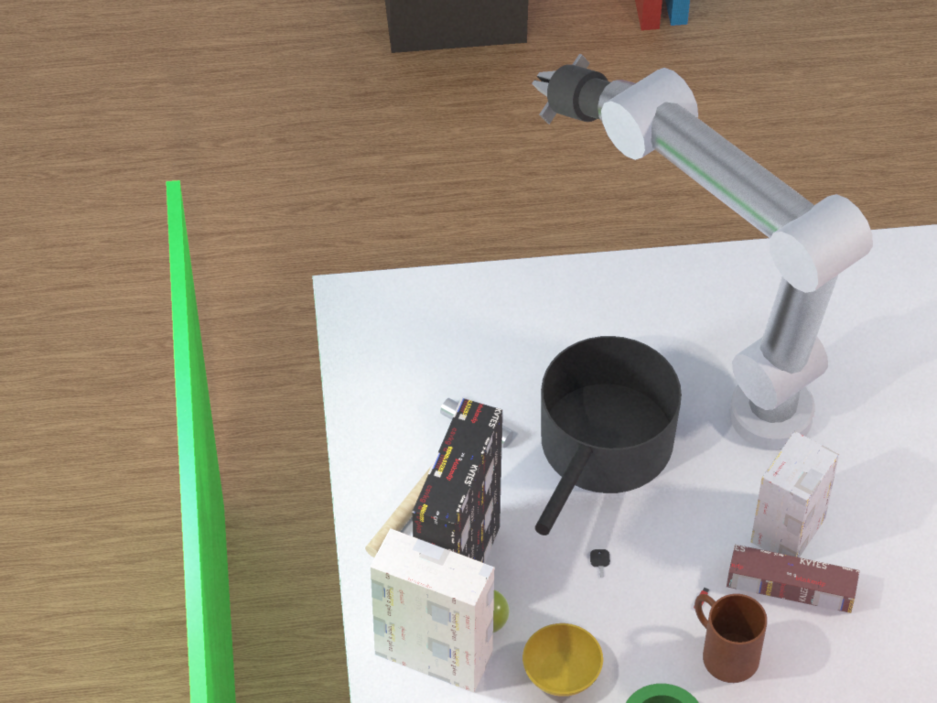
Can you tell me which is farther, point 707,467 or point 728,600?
point 707,467

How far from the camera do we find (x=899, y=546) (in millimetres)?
3577

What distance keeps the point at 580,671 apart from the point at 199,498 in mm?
571

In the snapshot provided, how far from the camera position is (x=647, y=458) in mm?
3577

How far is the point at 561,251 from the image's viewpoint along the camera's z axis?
470.7cm

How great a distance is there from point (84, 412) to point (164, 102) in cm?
74.2

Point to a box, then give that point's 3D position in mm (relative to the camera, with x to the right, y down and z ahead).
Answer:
(794,496), at (443, 197, 3432)

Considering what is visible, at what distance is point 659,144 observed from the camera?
3.508m

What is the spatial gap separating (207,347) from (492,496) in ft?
4.043

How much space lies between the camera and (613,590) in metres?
3.531

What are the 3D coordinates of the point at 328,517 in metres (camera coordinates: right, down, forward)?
(-0.241, 0.286, 4.356)

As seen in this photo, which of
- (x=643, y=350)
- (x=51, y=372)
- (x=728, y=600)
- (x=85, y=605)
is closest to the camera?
(x=728, y=600)

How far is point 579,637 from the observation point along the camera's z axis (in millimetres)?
3460

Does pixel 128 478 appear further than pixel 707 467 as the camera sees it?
Yes

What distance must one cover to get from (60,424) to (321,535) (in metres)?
0.523

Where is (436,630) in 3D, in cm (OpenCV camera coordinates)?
(-4.2, 36.8, 334.1)

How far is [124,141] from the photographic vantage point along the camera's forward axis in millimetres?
4864

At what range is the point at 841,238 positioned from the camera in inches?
129.98
